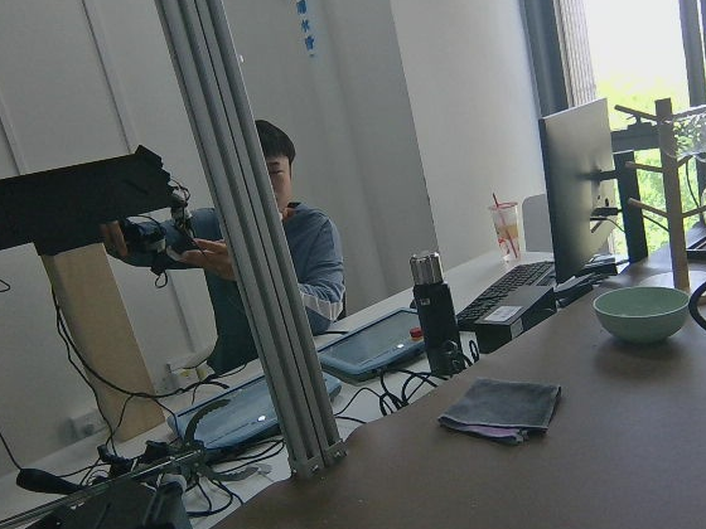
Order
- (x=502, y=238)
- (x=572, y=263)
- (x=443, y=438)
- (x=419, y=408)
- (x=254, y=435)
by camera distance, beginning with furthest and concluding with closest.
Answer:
(x=502, y=238)
(x=572, y=263)
(x=254, y=435)
(x=419, y=408)
(x=443, y=438)

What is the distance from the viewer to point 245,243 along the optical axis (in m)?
0.638

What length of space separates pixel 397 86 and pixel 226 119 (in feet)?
5.932

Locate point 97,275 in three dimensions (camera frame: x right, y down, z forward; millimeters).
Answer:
(-487, 21, 1133)

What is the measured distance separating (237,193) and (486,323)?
0.696 m

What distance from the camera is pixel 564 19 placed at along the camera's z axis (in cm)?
273.7

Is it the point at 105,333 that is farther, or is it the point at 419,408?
the point at 105,333

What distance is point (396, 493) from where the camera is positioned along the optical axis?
0.642 metres

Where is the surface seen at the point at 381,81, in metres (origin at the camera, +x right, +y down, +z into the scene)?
(0.113, -0.725, 2.336)

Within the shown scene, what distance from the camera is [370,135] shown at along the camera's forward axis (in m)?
2.460

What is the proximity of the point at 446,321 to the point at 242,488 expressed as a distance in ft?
1.512

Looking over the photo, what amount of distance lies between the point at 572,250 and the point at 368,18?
1509 millimetres

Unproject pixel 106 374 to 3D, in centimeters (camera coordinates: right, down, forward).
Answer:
(-47.9, 21.5, 114.8)

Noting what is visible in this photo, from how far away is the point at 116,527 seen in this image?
671 millimetres

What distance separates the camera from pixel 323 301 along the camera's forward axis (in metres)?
1.495

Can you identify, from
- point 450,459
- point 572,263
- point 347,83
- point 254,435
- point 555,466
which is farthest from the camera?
point 347,83

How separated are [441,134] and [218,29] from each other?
1923 mm

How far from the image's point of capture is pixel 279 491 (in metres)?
0.691

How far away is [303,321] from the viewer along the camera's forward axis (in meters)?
0.689

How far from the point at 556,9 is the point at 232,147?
2561 mm

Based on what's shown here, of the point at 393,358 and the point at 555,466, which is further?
the point at 393,358

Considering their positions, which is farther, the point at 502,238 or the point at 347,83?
the point at 347,83

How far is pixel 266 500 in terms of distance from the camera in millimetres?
681
